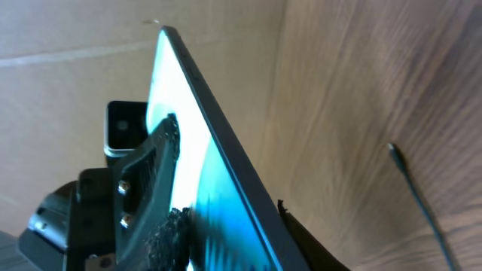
Q: Which gripper-frame move puts the fingers right at the phone near (211, 173)?
A: Left 0.9 cm, up 2.5 cm, back 0.3 cm.
